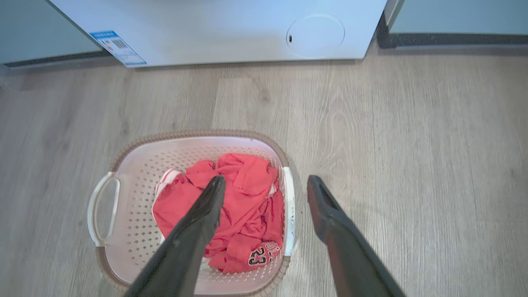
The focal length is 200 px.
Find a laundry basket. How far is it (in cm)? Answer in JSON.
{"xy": [160, 153], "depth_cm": 34.7}
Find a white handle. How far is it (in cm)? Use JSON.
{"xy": [97, 239], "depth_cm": 28.6}
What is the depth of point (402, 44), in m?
0.418
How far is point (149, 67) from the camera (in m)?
0.566
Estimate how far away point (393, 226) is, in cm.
37.1
